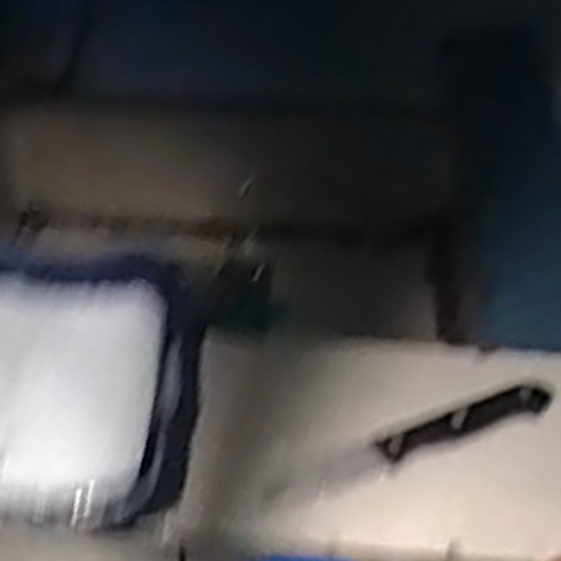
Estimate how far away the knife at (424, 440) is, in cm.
63.4
